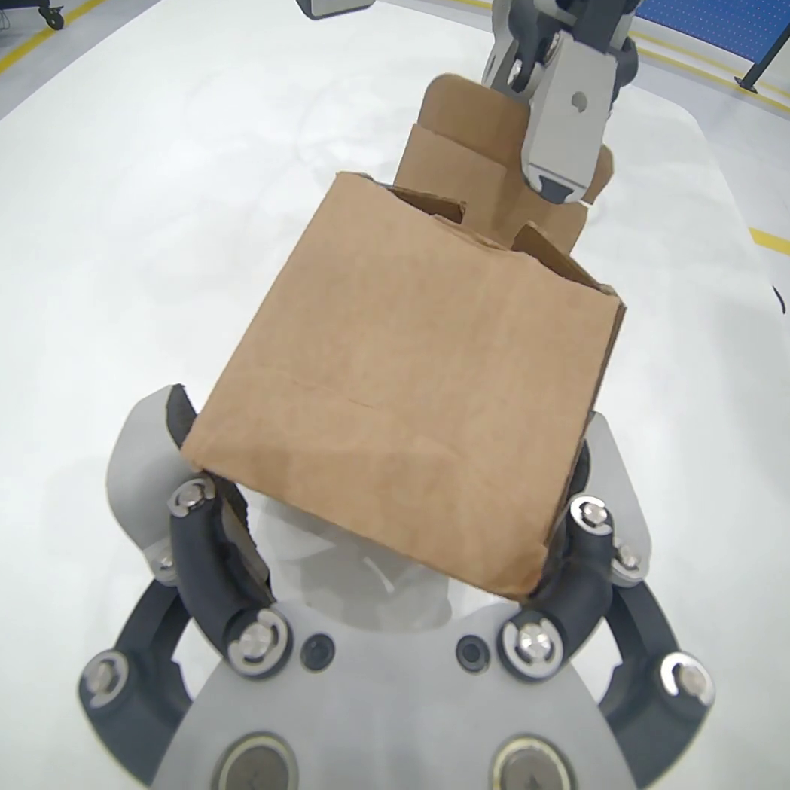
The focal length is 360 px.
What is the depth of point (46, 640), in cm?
11.2
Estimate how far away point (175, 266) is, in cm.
18.6
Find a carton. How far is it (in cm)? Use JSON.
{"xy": [409, 388], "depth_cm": 8.5}
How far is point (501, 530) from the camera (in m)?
0.080
